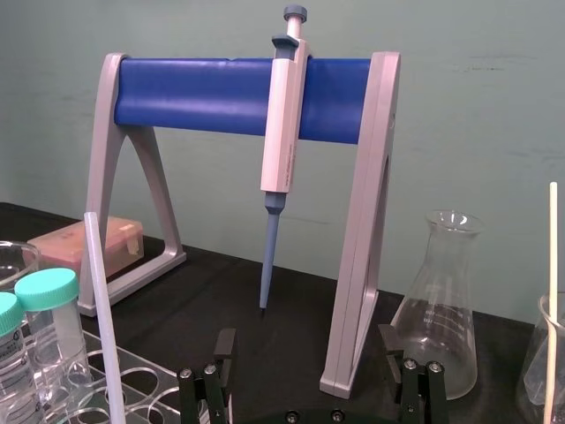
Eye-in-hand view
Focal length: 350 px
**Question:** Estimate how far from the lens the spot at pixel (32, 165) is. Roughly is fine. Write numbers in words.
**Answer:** One hundred fourteen centimetres.

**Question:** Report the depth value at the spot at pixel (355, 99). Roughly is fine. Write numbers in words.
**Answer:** Twenty-eight centimetres.

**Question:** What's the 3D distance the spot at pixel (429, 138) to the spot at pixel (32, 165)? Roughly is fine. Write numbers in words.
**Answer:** One hundred twenty-two centimetres.

